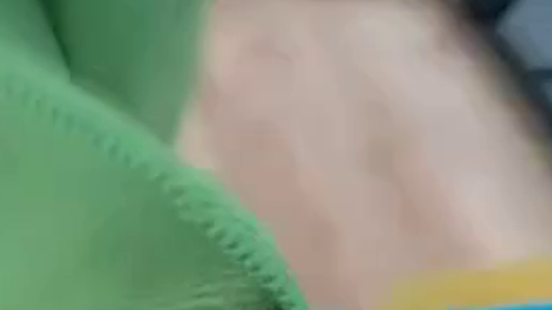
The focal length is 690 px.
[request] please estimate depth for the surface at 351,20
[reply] About 53 cm.
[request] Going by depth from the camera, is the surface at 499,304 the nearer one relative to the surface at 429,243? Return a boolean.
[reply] True
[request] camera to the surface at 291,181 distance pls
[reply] About 40 cm.
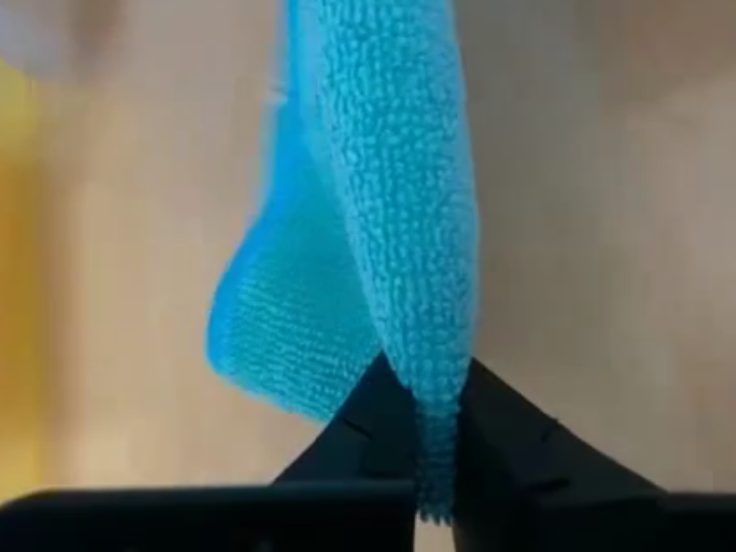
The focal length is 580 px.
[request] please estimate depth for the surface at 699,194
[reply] About 12 cm.
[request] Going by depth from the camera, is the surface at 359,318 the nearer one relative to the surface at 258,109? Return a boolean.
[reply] True
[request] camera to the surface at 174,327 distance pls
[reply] About 22 cm.
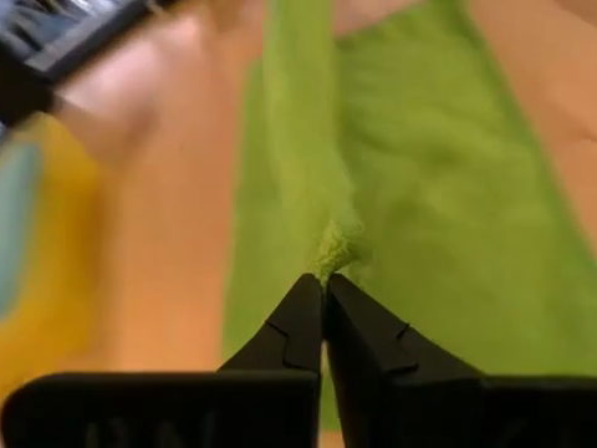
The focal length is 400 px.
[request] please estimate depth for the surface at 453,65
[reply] About 29 cm.
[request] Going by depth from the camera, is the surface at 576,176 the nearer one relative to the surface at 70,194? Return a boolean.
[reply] True
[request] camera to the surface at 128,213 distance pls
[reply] About 38 cm.
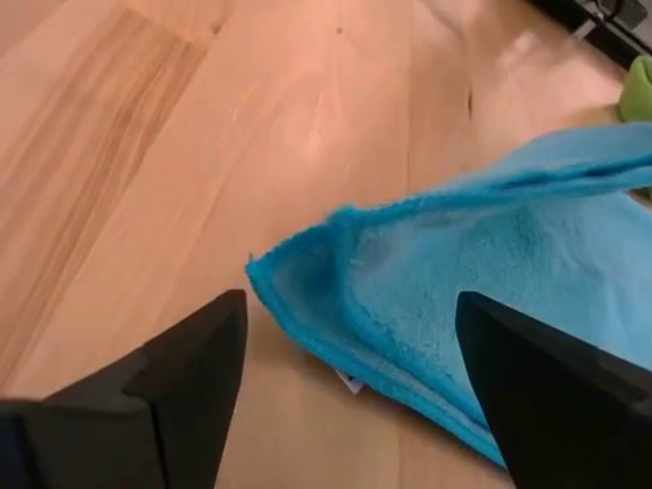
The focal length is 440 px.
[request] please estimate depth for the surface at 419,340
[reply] About 14 cm.
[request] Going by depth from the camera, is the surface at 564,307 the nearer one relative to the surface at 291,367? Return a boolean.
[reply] False
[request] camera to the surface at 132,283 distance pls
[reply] About 10 cm.
